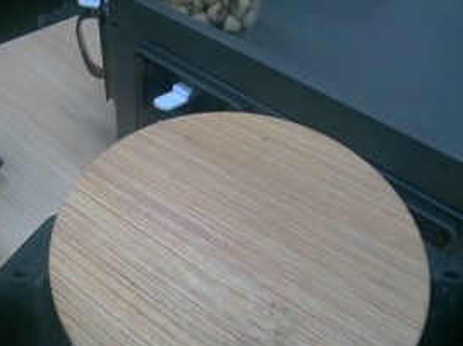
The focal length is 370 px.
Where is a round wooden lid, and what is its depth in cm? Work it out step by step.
Location: (240, 271)
Edges: (50, 263), (426, 259)
Size in the image = sqrt((426 - 50)^2 + (263 - 259)^2) = 376 px
Real size ≈ 6.8 cm
Distance = focal length * real size / size in the image = 370 * 6.8 / 376 = 6.7 cm
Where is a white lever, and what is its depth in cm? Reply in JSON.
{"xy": [175, 98], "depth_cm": 18.9}
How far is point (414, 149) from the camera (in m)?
0.13
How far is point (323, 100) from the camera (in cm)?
14.6
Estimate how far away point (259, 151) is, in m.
0.08
